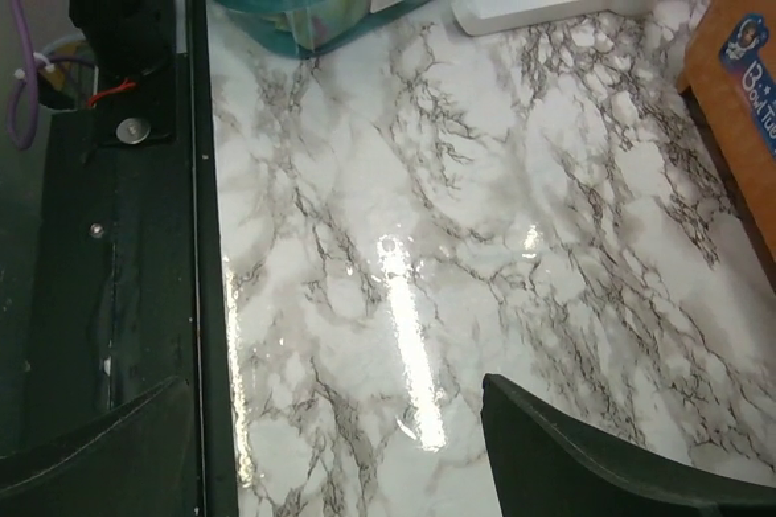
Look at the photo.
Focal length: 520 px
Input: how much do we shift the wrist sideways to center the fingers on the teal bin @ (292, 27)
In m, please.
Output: 0.048 m to the left
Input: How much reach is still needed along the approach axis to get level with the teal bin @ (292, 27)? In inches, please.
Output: 16.5 in
